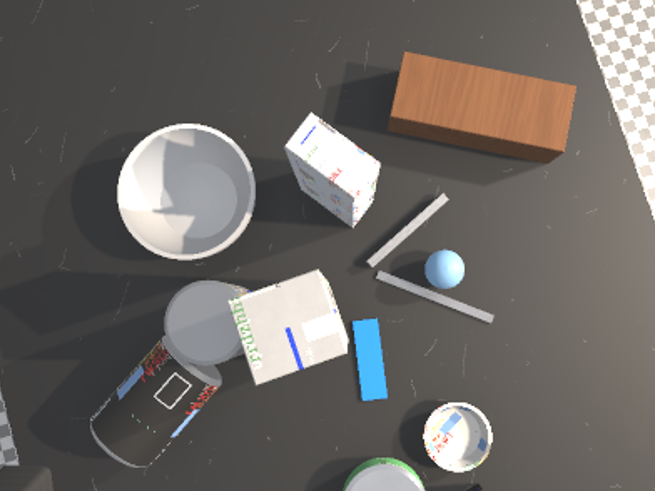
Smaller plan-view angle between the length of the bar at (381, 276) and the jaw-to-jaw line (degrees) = 20 degrees
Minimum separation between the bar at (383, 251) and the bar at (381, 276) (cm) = 0.7 cm
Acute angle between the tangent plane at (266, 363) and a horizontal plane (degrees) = 0 degrees
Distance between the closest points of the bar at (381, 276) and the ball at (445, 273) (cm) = 0.9 cm
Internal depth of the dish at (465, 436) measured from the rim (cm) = 1.5 cm
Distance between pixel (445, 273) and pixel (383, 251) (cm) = 6.9 cm
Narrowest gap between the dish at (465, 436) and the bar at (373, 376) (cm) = 4.6 cm
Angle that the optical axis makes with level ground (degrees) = 83 degrees
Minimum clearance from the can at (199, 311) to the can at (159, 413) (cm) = 0.8 cm
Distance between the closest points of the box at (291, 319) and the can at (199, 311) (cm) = 0.5 cm
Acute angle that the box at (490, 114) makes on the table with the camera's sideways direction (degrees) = 12 degrees
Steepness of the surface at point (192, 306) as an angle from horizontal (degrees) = 0 degrees
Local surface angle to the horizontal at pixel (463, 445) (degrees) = 1 degree
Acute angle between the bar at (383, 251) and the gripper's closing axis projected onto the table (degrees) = 43 degrees
